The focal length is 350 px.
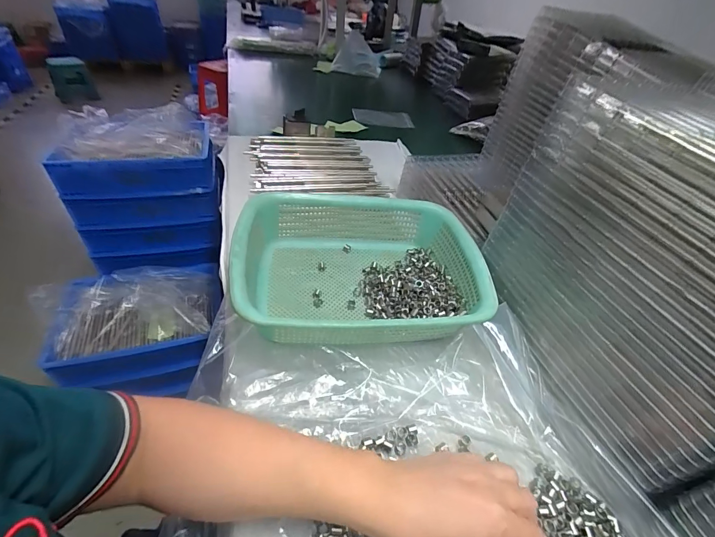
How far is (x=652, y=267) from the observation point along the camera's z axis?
0.272 meters

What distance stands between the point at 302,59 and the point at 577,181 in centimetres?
156.1

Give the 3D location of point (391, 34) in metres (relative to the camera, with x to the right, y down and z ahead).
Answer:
(0.179, -1.234, 1.870)

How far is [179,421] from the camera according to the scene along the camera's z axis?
10.86 inches

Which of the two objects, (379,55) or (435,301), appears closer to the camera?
(435,301)

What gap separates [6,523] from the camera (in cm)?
16.9

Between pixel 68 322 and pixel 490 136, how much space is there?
42.69 inches

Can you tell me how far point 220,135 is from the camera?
73.28 inches

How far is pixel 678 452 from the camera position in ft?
0.873

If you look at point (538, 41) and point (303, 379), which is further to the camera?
point (538, 41)

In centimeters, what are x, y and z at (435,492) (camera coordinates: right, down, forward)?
(5.4, 15.4, 24.3)

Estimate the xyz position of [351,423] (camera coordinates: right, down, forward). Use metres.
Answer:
(-0.006, 0.152, 0.347)

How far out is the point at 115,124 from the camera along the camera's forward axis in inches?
40.33

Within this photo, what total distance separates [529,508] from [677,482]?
121mm

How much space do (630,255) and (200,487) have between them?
37.6 cm

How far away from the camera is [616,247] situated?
0.294 meters

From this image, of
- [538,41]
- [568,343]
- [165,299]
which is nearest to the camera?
[568,343]

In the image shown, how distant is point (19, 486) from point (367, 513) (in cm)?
20.1

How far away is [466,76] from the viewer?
117.3 cm

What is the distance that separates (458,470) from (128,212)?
1.145m

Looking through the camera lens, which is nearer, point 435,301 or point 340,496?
point 340,496

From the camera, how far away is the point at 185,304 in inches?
38.92

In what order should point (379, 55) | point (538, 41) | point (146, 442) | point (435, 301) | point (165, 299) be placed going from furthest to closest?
point (379, 55) > point (165, 299) > point (538, 41) > point (435, 301) > point (146, 442)
